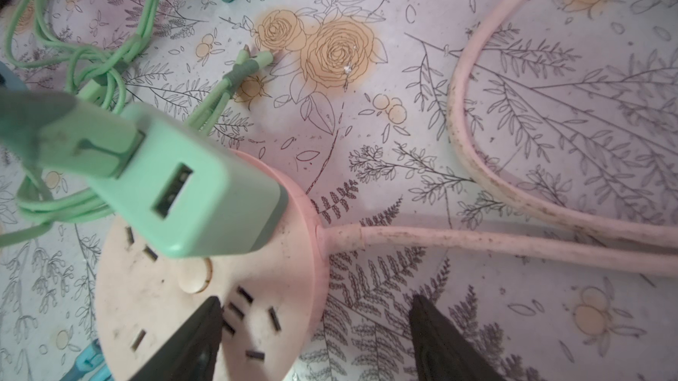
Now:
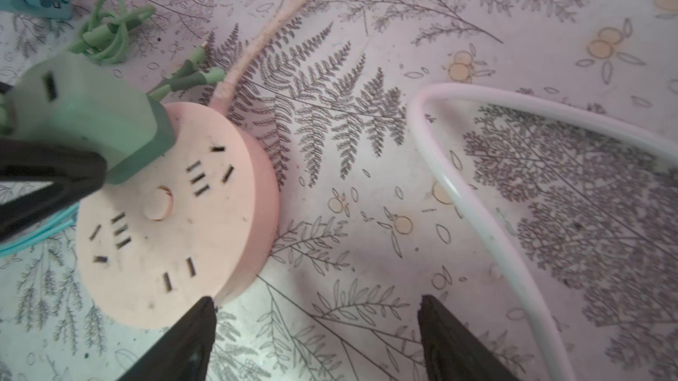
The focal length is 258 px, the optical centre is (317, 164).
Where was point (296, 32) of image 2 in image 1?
[351, 203]
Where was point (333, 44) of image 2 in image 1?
[403, 233]
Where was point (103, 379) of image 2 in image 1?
out of view
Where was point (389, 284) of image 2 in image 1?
out of view
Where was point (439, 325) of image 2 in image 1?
on the gripper
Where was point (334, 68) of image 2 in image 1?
[406, 273]
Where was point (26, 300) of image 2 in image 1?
out of view
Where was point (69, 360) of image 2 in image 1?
out of view
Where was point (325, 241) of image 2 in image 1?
out of view
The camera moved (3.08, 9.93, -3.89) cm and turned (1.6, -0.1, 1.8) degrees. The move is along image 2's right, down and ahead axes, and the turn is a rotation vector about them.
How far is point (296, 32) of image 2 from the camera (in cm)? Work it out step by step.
In image 1: (351, 203)
Lens distortion: small, but non-square pixels can throw off triangulation
Estimated depth ~ 16.4 cm
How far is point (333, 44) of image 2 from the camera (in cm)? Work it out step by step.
In image 1: (403, 233)
Lens distortion: small, but non-square pixels can throw off triangulation
Estimated depth ~ 15.6 cm
